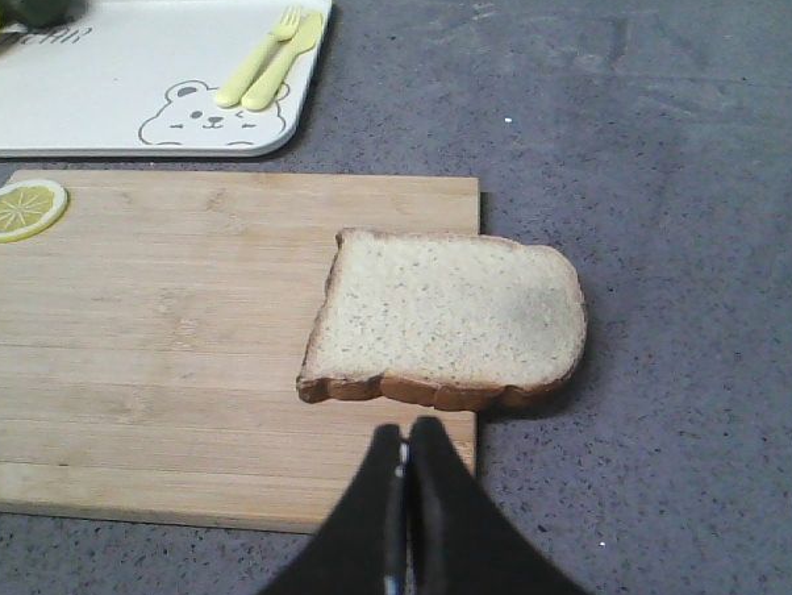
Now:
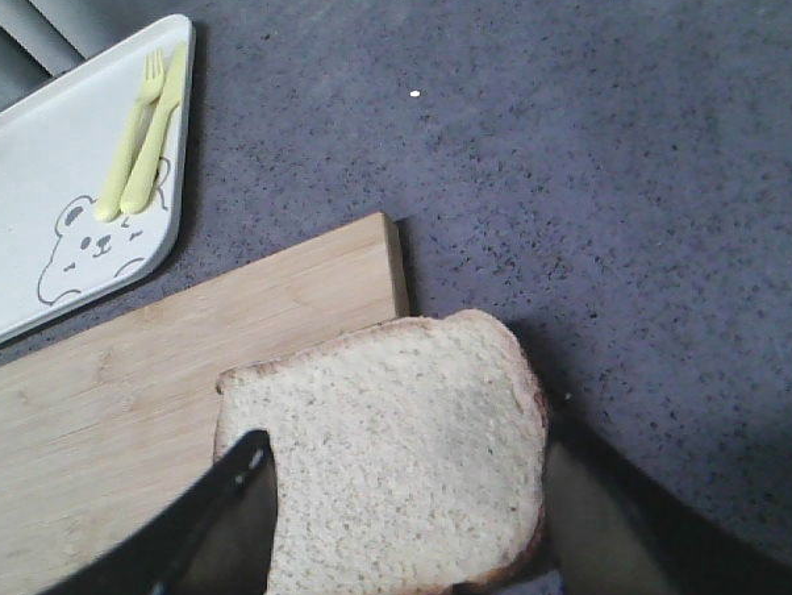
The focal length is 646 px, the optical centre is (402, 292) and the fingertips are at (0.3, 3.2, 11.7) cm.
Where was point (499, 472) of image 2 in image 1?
[549, 337]
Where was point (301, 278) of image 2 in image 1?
[405, 197]
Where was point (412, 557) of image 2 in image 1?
[480, 365]
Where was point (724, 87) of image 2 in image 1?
[723, 194]
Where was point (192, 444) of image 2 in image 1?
[293, 271]
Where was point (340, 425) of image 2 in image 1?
[437, 283]
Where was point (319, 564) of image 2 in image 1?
[408, 354]
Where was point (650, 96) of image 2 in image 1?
[675, 182]
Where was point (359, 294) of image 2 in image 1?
[451, 221]
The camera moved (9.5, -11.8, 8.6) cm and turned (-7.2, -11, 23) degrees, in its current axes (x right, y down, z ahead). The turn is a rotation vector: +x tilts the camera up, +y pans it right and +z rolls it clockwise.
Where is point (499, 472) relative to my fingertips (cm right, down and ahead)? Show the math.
Same point in image 1: (549, 337)
Lens distortion: small
Without the rotation = (549, 337) rotated by (7.2, 11, -23) degrees = (675, 167)
Parallax in y = 167 − 472 = -305 px
Pixels from centre = 167 − 292 = -125 px
Depth = (focal length × move down − pixels from centre × move ahead) / parallax = (646 × (-11.8) − (-125) × 8.6) / (-305) = (-7622.8 − (-1075)) / (-305) = -6547.8 / (-305) = 21.5 cm
Right of the camera = (x − centre x) × depth / focal length = (499 − 402) × 21.5 / 646 = 3.2 cm
Down from the camera = (y − centre y) × depth / focal length = (472 − 292) × 21.5 / 646 = 6.0 cm
Offset = (right, down, depth) − fingertips = (3.2, 6.0, 21.5) − (0.3, 3.2, 11.7) = (2.9, 2.8, 9.8) cm
Between the fingers? no
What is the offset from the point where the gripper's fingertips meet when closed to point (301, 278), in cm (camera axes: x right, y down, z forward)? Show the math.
Same point in image 1: (405, 197)
Lens distortion: small
Without the rotation = (405, 197) rotated by (7.2, 11, -23) degrees = (473, 94)
Parallax in y = 94 − 278 = -184 px
Pixels from centre = 94 − 292 = -198 px
Depth = (focal length × move down − pixels from centre × move ahead) / parallax = (646 × (-11.8) − (-198) × 8.6) / (-184) = (-7622.8 − (-1702.8)) / (-184) = -5920 / (-184) = 32.2 cm
Right of the camera = (x − centre x) × depth / focal length = (301 − 402) × 32.2 / 646 = -5.0 cm
Down from the camera = (y − centre y) × depth / focal length = (278 − 292) × 32.2 / 646 = -0.7 cm
Offset = (right, down, depth) − fingertips = (-5.0, -0.7, 32.2) − (0.3, 3.2, 11.7) = (-5.3, -3.9, 20.5) cm
Between the fingers? no
